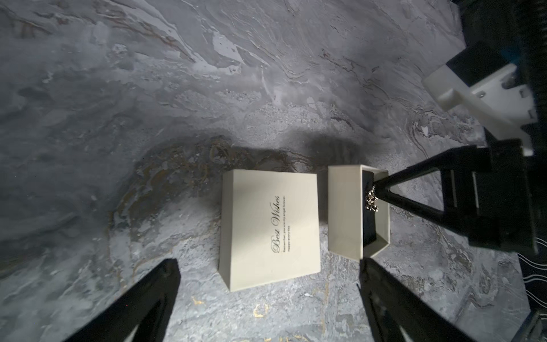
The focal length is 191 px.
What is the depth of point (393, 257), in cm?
25.8
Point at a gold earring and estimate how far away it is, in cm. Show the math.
Position in the image: (371, 200)
Edge pixels: (372, 188), (372, 210)
Span in the image = 210 - 188 = 22 px
True span ≈ 2.4 cm
Depth = focal length × true span / span in the image = 191 × 2.4 / 22 = 20.8 cm
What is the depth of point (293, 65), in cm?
23.0
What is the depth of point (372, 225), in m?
0.218
